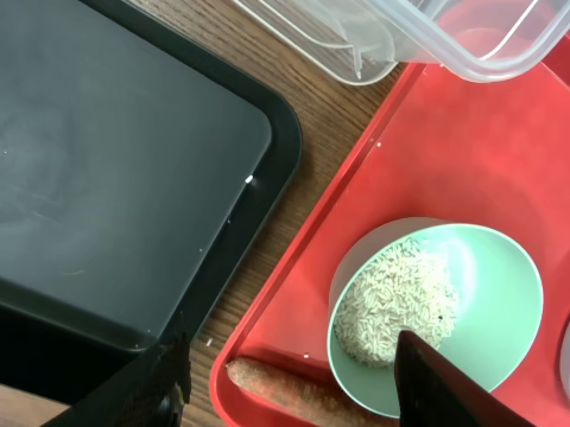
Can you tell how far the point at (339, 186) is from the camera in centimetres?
20.8
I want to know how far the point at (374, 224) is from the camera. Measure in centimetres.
23.0
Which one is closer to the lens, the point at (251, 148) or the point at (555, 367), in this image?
point at (251, 148)
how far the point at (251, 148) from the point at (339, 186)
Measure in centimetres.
5.1
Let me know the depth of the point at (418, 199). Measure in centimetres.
22.9
